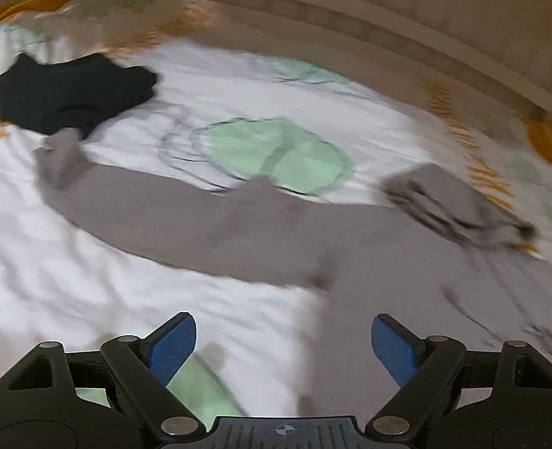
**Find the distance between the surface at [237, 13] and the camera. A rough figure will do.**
107cm

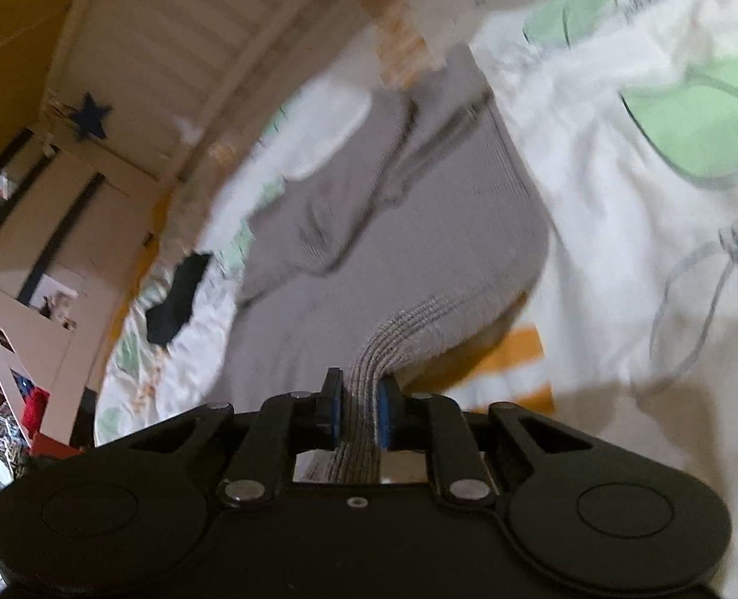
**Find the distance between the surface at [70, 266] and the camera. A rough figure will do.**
113cm

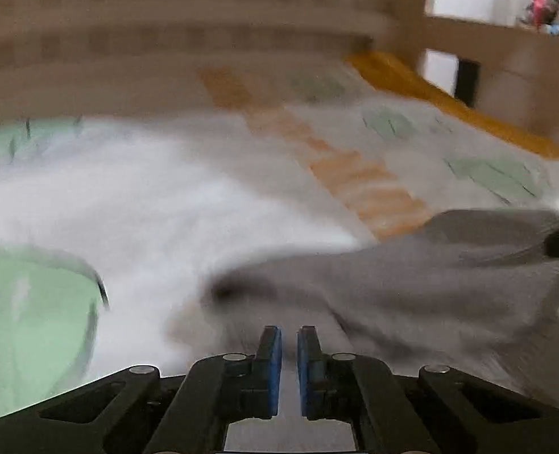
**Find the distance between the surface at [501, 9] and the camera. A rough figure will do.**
134cm

